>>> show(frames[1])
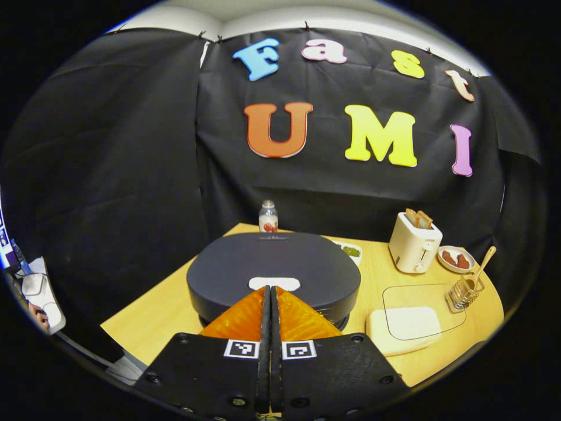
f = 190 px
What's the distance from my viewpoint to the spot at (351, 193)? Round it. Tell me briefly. 0.78 m, roughly.
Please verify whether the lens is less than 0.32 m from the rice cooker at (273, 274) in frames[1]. yes
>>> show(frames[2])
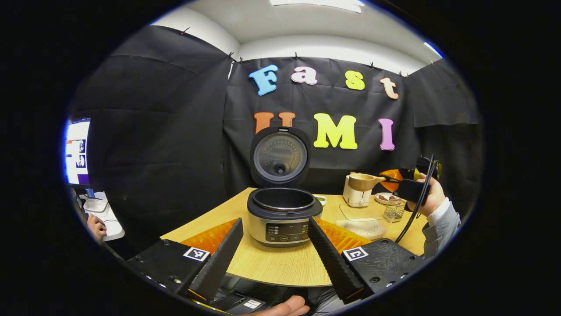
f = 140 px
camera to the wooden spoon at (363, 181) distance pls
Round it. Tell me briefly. I'd estimate 0.34 m.
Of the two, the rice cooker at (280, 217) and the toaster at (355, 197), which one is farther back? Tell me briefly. The toaster lies farther out.
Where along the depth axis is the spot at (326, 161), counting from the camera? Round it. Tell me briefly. 1.00 m from the camera.
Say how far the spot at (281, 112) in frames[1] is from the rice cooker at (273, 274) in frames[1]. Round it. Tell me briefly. Around 0.80 m.
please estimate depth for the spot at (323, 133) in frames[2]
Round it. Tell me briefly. It's about 1.01 m away.
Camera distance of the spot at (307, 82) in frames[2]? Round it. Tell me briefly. 0.99 m or so.
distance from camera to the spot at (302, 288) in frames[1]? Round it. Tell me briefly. The camera is 0.18 m from the spot at (302, 288) in frames[1].
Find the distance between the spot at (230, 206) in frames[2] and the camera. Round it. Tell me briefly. About 0.63 m from the camera.
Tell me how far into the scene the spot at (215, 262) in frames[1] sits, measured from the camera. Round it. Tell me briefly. Approximately 0.22 m.
